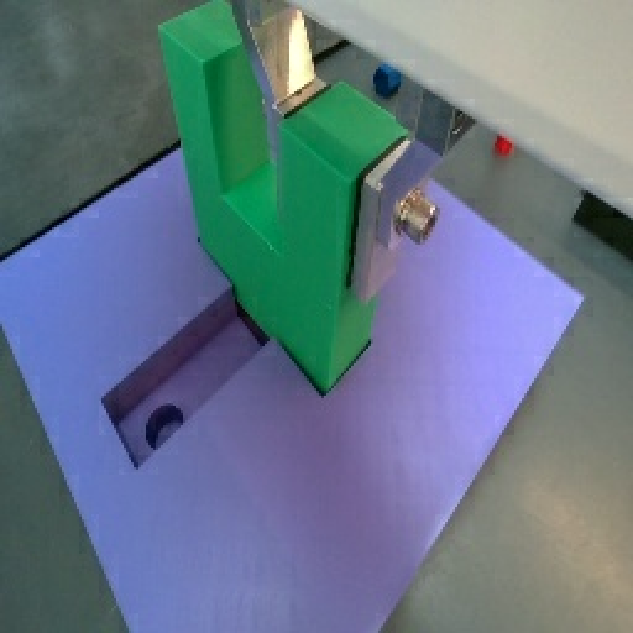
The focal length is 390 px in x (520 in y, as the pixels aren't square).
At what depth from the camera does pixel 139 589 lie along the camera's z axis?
0.462ft

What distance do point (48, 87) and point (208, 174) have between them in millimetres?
202

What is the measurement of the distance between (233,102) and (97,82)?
21.2 cm

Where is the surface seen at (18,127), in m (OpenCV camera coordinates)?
(-0.212, -0.105, 0.280)

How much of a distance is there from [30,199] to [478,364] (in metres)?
0.318

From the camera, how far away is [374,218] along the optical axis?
0.118m

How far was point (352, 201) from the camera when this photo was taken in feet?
0.393

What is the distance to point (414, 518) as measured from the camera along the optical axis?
6.00 inches

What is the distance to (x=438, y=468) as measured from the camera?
16.1 centimetres

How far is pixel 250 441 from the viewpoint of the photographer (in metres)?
0.167

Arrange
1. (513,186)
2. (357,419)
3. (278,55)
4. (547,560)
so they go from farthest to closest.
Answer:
(513,186) > (547,560) > (357,419) > (278,55)

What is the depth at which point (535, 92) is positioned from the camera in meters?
0.060

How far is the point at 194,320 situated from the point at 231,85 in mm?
87

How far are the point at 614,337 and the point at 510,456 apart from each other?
0.108m

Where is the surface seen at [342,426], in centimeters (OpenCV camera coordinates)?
(1.5, 3.5, 17.0)

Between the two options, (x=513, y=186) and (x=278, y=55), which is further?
(x=513, y=186)

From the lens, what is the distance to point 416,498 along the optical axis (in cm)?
15.6

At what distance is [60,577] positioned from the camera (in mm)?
191

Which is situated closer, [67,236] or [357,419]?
[357,419]

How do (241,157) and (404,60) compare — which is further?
(241,157)

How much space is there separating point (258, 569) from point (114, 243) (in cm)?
15.7

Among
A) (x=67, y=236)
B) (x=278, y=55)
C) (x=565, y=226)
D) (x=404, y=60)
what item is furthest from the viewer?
(x=565, y=226)

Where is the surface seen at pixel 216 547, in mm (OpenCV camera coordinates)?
(-35, 66, 147)
